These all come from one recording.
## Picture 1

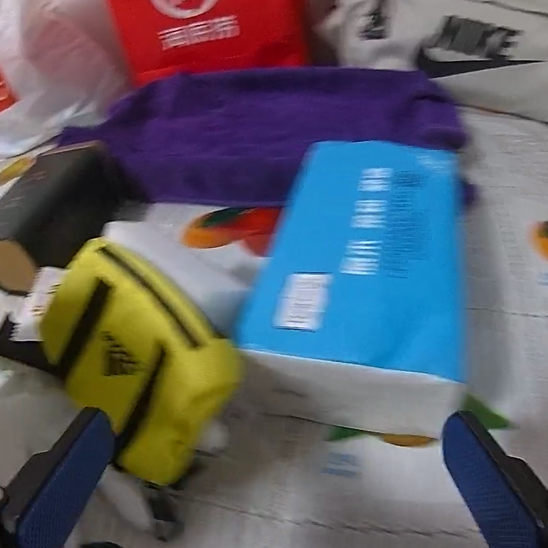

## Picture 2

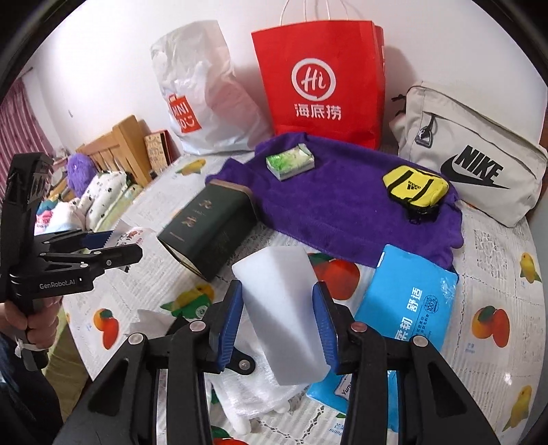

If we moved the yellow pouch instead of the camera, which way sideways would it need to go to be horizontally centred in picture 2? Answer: left
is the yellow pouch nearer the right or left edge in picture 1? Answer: left
